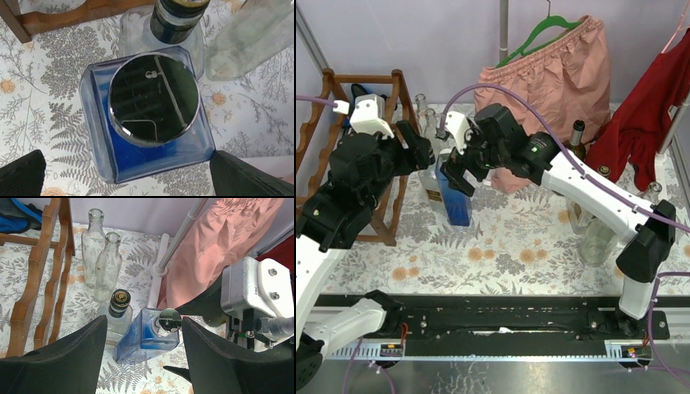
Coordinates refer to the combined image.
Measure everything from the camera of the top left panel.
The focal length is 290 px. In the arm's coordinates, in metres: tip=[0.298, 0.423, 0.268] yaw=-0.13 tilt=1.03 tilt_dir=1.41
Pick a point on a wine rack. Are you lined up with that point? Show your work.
Wine rack: at (63, 16)
Spot straight below the gripper: (128, 156)
Error right in the image: about -0.080 m
Error up in the image: about 0.201 m
Image right, in the arm's axes = (cos(yaw), sin(yaw)) = (cos(-0.13), sin(-0.13)) = (0.992, -0.130)
Image up, in the arm's axes = (-sin(yaw), cos(yaw)) = (0.130, 0.992)
Move = error right * image right + error up * image up = -0.080 * (0.992, -0.130) + 0.201 * (0.130, 0.992) = (-0.053, 0.210) m
Goal = tip + move = (0.298, 0.423) + (-0.053, 0.210) = (0.245, 0.633) m
Distance to move = sqrt((-0.053)^2 + 0.210^2) = 0.217 m
Lined up (within 0.02 m)? 0.217 >= 0.02, so no
